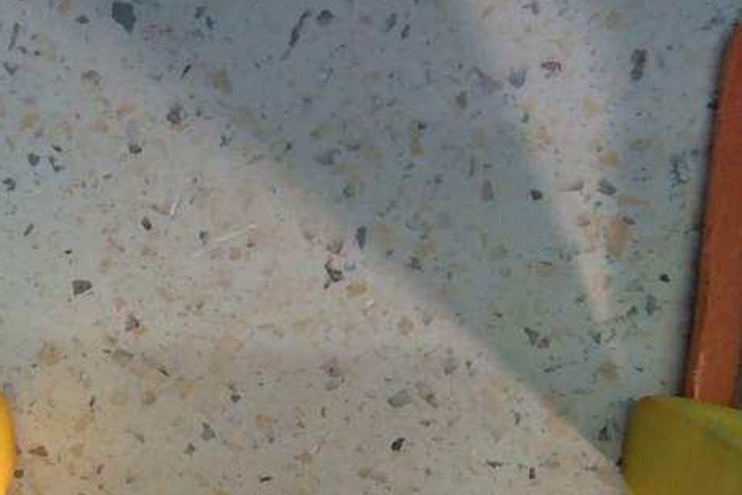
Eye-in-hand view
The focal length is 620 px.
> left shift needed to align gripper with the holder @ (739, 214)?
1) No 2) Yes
1) No
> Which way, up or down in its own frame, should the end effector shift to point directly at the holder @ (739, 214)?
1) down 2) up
2) up
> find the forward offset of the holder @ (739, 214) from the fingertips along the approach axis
1 centimeter
